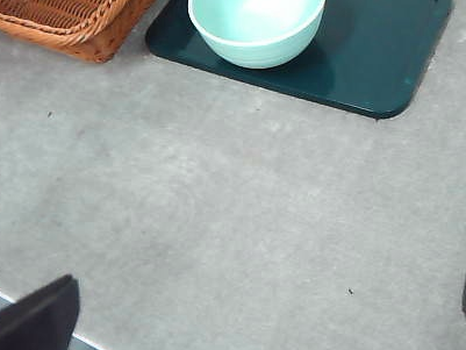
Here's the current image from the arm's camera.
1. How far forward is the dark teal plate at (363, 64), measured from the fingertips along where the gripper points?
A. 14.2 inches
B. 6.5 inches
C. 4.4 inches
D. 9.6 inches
A.
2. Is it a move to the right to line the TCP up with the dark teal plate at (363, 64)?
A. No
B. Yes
B.
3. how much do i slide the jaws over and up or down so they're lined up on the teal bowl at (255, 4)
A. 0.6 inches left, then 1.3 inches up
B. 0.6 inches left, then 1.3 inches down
A.
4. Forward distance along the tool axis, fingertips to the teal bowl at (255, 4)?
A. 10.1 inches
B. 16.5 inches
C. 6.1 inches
B.
